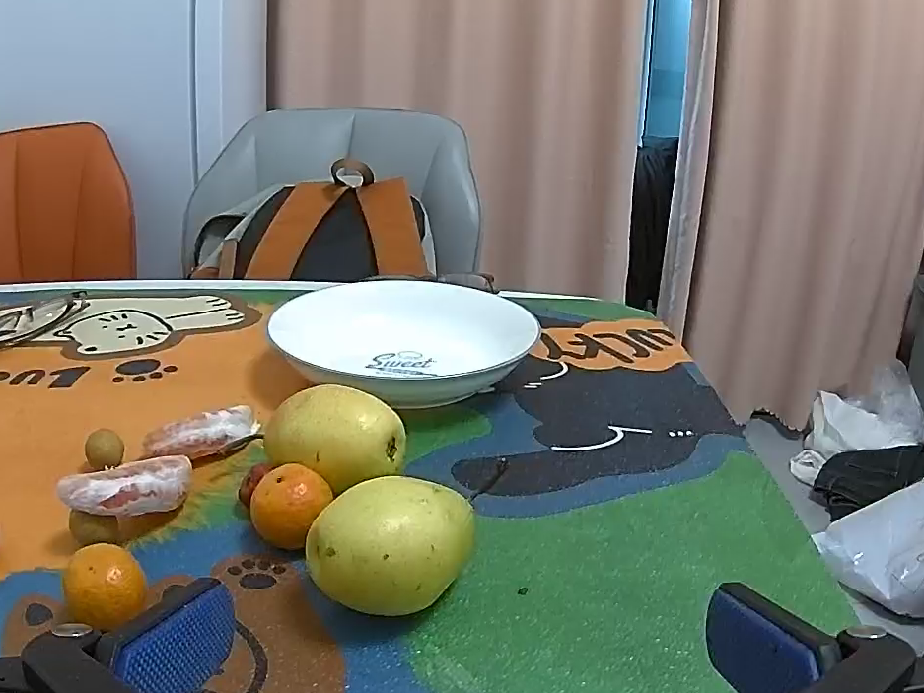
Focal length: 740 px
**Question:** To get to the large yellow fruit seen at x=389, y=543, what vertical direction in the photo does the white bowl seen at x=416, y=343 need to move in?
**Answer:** down

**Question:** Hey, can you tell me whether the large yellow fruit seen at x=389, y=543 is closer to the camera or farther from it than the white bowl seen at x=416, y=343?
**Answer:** closer

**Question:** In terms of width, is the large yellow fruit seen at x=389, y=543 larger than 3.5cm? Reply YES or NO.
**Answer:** YES

